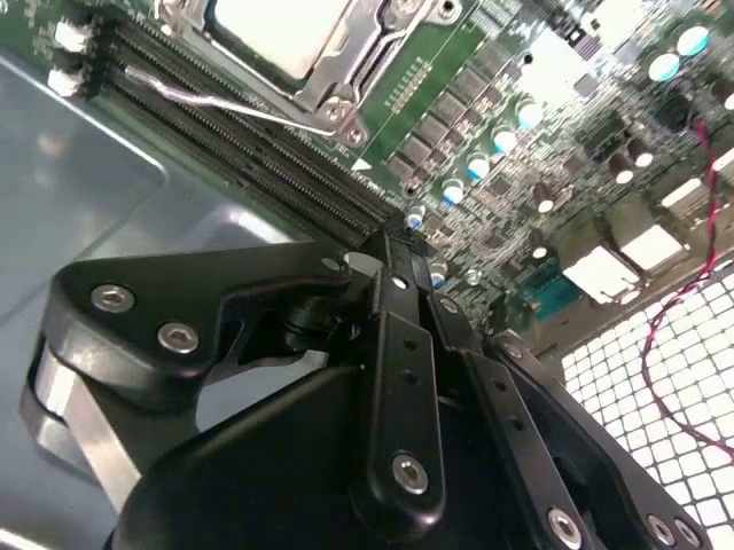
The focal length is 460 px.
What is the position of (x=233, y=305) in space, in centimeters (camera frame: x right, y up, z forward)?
(-2.5, -0.6, 8.6)

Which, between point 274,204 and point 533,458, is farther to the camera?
point 274,204

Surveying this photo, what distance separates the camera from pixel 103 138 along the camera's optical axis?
0.20 meters

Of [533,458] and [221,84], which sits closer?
[533,458]

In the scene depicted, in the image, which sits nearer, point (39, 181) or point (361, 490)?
point (361, 490)

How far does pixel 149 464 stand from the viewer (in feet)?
0.20

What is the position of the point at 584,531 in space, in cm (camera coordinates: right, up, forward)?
(3.2, -3.8, 6.6)

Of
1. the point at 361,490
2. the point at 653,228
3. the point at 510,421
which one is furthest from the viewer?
the point at 653,228

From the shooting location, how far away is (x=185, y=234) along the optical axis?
0.19 metres

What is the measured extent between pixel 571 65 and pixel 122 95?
178 millimetres

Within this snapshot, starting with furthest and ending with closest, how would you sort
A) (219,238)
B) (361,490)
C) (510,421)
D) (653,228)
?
(219,238), (653,228), (510,421), (361,490)

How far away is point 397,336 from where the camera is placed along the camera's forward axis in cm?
9.1

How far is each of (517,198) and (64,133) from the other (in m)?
0.19

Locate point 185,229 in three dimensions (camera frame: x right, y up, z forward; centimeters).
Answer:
(-7.6, 1.8, 19.1)

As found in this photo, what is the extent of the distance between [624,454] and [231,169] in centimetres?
17.9

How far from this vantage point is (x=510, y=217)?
192mm

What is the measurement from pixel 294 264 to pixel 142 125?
0.14 meters

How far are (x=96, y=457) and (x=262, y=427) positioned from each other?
2.5 cm

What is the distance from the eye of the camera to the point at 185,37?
0.17 metres

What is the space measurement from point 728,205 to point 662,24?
0.07 m

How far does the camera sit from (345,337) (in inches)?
4.38

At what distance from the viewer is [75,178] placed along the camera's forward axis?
0.17 meters

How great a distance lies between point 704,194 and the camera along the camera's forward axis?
154 millimetres
